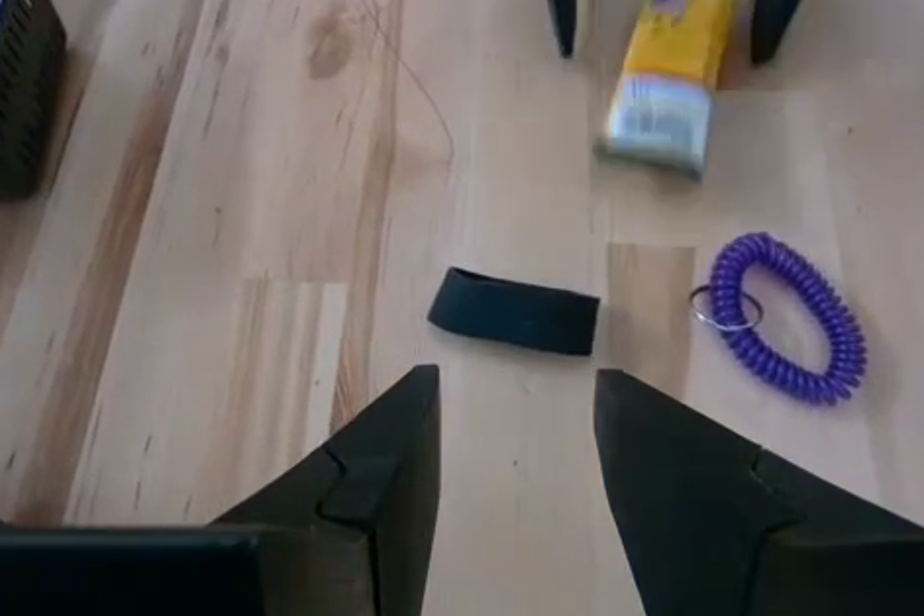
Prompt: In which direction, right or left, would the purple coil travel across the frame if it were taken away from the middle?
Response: right

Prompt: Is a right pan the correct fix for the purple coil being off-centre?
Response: yes

